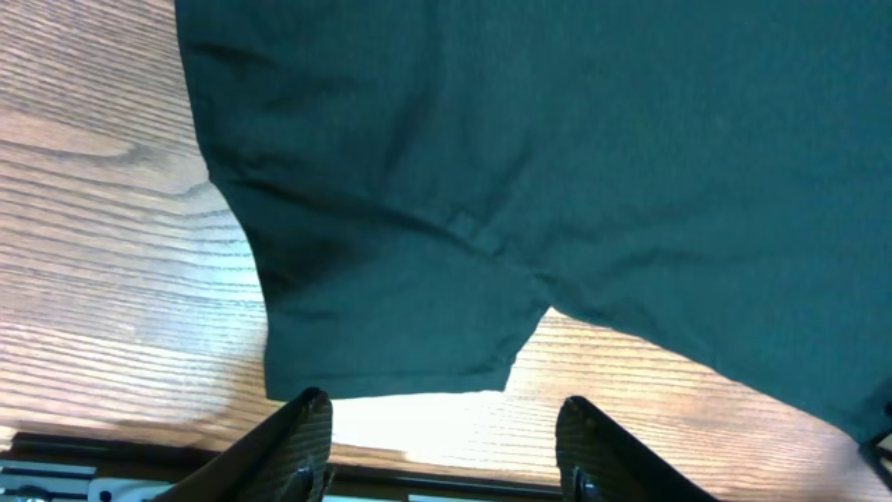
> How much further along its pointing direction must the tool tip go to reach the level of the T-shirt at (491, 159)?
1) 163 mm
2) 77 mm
1
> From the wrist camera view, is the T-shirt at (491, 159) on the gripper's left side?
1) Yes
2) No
2
